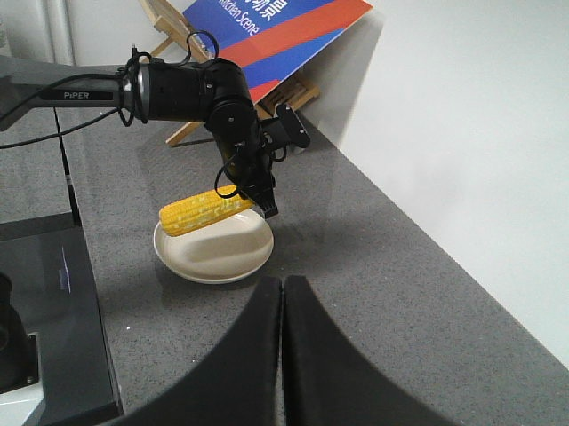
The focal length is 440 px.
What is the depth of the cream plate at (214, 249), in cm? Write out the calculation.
Physical size ≈ 18.3 cm
Edges: (159, 258), (273, 240)
Apparent size = √((273 - 159)² + (258 - 240)²) = 115 px
Depth = focal length × physical size / apparent size = 440 × 18.3 / 115 = 70.0 cm
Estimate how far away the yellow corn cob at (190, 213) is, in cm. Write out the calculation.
Physical size ≈ 12.2 cm
Edges: (161, 224), (239, 196)
Apparent size = √((239 - 161)² + (224 - 196)²) = 83 px
Depth = focal length × physical size / apparent size = 440 × 12.2 / 83 = 64.7 cm
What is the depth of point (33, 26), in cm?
108.1
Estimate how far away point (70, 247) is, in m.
0.72
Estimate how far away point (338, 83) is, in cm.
100.2
